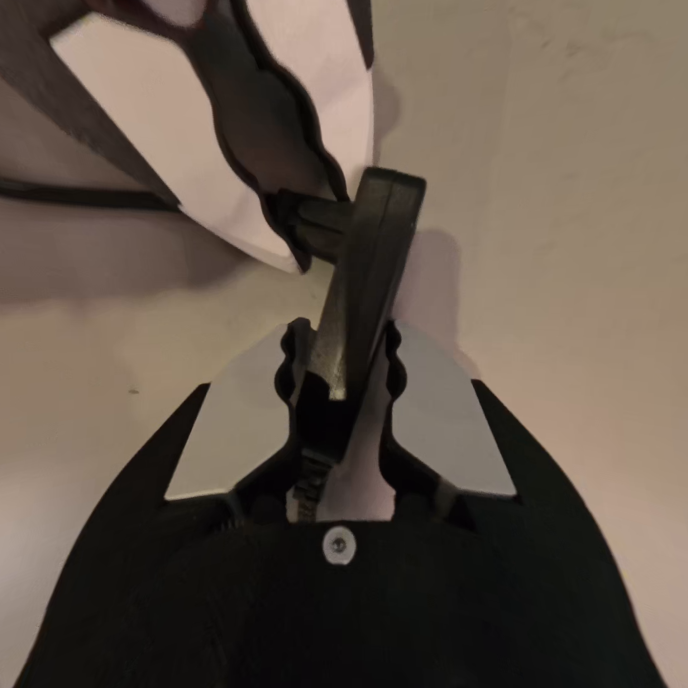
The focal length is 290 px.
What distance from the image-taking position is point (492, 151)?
0.460 ft

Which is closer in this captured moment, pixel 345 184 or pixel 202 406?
pixel 202 406

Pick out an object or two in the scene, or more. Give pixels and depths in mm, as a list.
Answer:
- power strip [366, 283]: 108 mm

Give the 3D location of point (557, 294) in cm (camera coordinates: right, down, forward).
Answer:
(10.5, -2.5, 14.2)

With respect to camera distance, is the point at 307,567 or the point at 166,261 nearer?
the point at 307,567

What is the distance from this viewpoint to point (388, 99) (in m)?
0.14

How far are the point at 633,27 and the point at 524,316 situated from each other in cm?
14.2

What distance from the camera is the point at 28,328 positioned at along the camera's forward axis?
15.3cm

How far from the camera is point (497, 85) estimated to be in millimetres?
139

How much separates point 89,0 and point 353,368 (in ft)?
0.39

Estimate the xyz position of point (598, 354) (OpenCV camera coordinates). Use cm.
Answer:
(12.6, 0.5, 14.3)

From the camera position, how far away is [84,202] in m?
0.15

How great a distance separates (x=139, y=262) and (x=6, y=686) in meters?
0.25

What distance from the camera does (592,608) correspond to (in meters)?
0.05

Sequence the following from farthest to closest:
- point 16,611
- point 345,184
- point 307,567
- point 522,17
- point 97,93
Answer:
point 16,611 → point 522,17 → point 345,184 → point 97,93 → point 307,567

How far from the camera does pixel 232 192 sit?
10.1 cm

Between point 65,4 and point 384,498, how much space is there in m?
0.20

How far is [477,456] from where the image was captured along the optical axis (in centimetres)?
7.0
